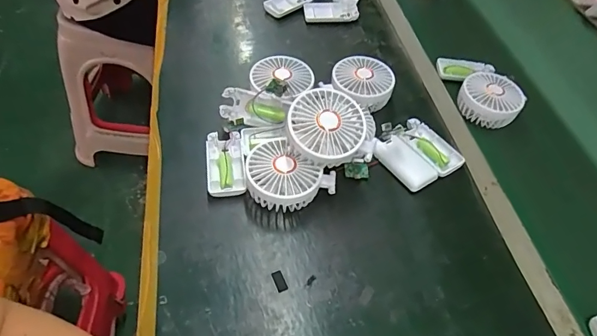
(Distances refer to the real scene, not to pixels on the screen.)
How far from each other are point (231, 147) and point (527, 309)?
38.4 centimetres

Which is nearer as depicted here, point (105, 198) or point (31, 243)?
point (31, 243)

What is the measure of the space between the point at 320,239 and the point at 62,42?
0.96 meters

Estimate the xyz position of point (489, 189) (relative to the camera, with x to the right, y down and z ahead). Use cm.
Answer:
(24.3, 2.7, 52.5)

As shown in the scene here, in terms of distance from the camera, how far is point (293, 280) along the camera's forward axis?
437 mm

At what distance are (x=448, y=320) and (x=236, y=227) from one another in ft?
0.81

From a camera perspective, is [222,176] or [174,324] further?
[222,176]

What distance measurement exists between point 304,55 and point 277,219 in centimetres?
30.8

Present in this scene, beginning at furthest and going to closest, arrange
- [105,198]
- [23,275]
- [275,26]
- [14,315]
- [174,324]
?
[105,198]
[275,26]
[23,275]
[174,324]
[14,315]

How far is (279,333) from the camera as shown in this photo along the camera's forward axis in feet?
1.32

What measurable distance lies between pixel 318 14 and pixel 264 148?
357 millimetres

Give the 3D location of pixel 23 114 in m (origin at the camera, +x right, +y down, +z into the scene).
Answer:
(-0.961, -0.186, 1.464)

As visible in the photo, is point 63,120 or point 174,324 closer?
point 174,324

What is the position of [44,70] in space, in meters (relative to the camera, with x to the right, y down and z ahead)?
(-0.858, -0.331, 1.416)

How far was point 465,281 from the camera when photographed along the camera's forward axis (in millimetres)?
450

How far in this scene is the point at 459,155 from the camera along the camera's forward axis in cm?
54.1

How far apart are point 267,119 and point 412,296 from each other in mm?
283

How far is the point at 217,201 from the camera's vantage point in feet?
1.62

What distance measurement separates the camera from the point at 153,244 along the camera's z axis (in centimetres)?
44.9

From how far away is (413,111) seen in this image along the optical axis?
1.938 ft

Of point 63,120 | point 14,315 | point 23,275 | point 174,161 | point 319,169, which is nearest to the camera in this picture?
point 14,315

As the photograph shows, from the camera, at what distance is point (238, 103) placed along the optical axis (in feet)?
1.80

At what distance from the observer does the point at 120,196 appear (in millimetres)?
1311
